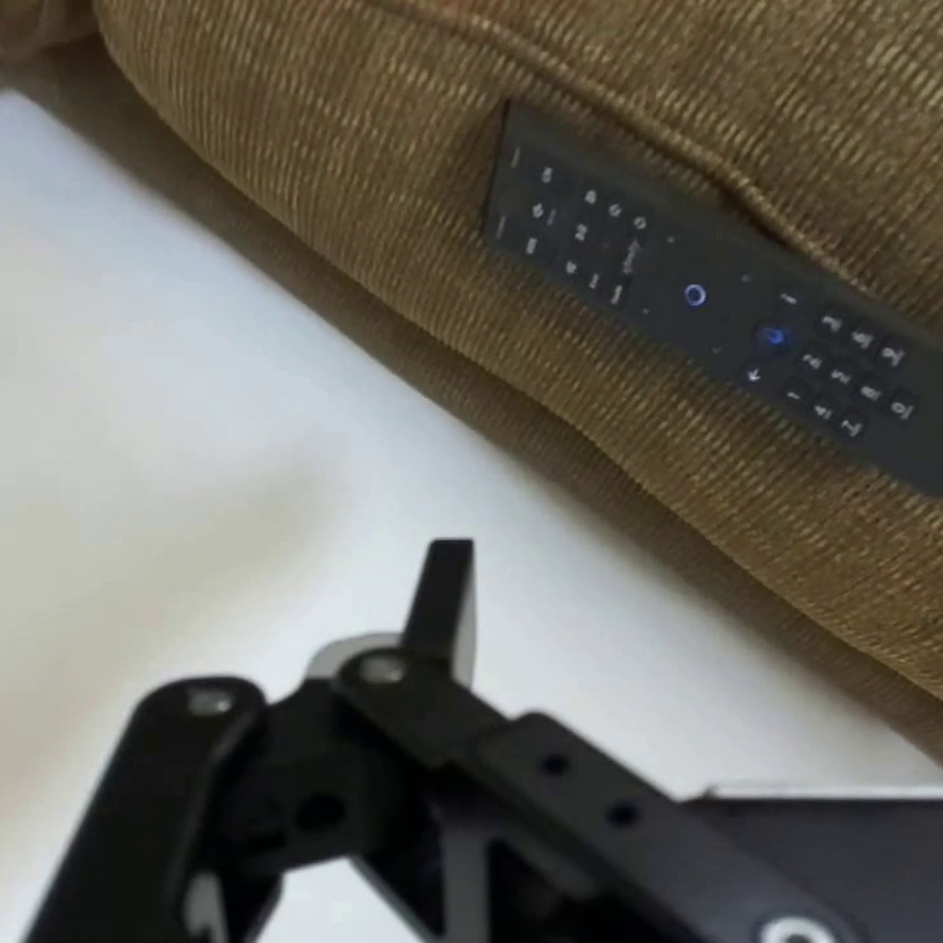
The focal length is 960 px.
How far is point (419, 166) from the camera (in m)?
0.332
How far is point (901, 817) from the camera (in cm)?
9.3
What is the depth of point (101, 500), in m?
0.458
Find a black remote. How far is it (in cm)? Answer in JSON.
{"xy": [751, 301], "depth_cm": 29.8}
